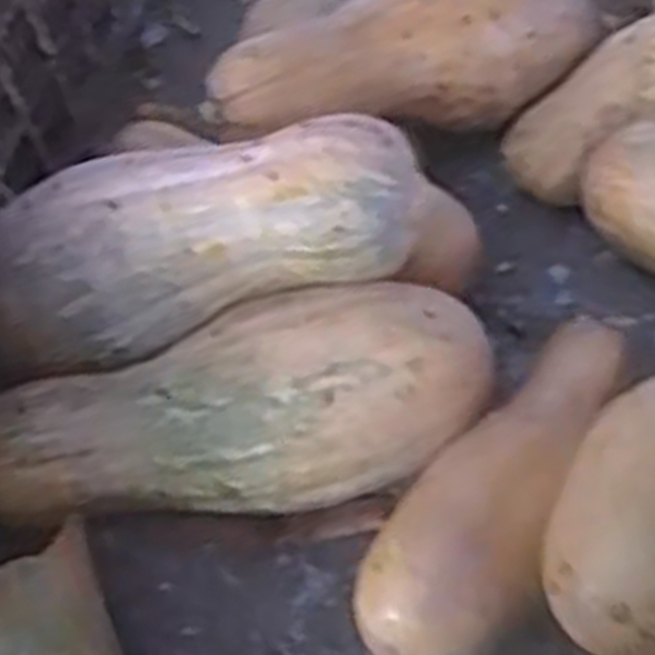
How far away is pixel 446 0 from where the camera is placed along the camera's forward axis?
3.383ft

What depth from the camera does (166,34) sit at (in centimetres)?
132.7

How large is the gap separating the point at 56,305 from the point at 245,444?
184 millimetres

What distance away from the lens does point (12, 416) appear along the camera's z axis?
2.889ft

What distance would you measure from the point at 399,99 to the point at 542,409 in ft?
1.125

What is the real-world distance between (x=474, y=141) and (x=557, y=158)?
0.123m

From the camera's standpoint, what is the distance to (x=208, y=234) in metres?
0.859

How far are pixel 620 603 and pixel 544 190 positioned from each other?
1.542 feet

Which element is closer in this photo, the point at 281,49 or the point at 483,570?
the point at 483,570

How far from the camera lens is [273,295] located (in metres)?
0.882

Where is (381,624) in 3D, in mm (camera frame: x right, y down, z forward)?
(33, 182, 735)

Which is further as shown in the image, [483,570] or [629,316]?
[629,316]

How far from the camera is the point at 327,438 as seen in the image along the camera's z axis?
2.674 feet

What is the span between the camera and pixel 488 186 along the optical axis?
1124 millimetres

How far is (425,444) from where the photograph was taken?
823 millimetres

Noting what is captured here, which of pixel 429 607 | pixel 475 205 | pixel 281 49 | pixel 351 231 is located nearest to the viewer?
pixel 429 607

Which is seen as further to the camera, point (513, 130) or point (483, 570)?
point (513, 130)

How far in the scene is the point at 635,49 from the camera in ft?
3.368

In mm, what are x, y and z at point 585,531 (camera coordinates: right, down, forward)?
(144, 114, 669)

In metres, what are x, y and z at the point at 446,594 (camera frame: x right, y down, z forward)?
(0.072, 0.161, 0.726)

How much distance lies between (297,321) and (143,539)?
21.9cm

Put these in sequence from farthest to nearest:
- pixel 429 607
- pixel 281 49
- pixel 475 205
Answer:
pixel 475 205
pixel 281 49
pixel 429 607

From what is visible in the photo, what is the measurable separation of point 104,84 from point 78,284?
1.354 feet
